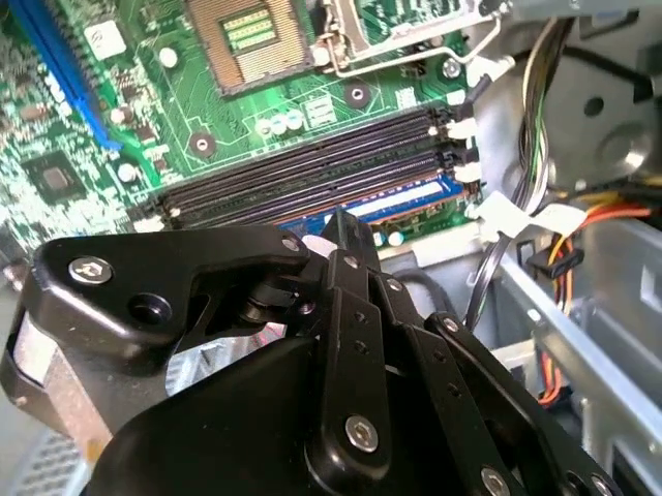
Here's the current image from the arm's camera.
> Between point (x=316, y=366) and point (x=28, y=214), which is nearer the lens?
I'd say point (x=316, y=366).
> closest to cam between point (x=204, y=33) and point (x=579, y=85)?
Point (x=204, y=33), it seems.
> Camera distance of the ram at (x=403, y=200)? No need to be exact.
It's about 18 centimeters away.
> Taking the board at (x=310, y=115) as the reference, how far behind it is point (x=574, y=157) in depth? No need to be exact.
I'd say 3 centimeters.
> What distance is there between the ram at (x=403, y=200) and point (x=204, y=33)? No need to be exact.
Looks like 11 centimeters.
